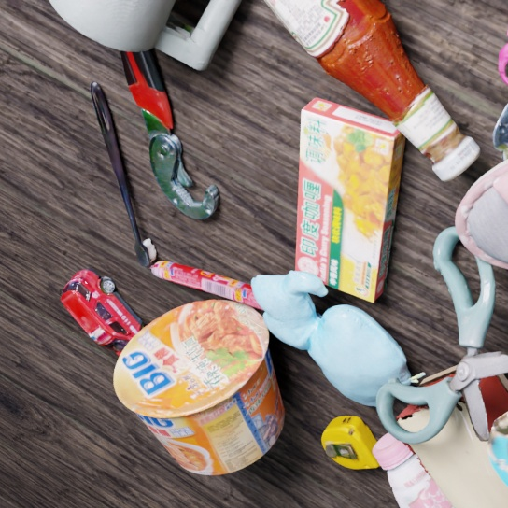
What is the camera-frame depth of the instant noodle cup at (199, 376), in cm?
82.4
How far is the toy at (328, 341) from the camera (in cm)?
75.6
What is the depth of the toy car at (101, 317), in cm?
90.9
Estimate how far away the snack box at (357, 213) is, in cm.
67.9
